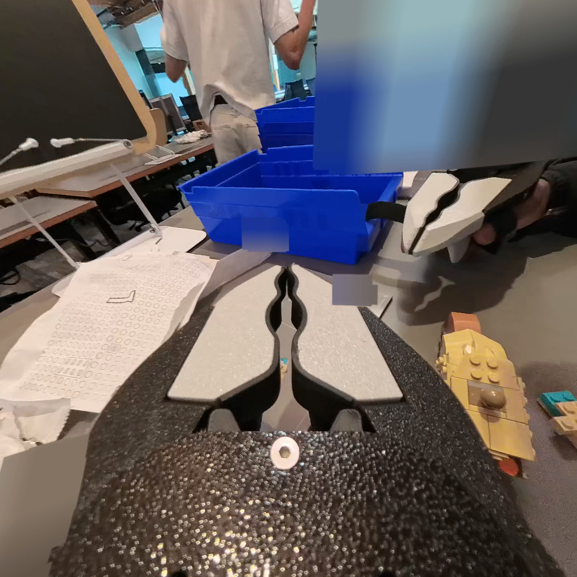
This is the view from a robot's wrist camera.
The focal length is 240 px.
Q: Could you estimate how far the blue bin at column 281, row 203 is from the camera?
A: 29.8 cm
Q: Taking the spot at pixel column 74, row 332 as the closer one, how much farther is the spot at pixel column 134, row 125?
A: 14.9 cm
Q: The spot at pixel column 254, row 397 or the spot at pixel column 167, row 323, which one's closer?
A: The spot at pixel column 254, row 397
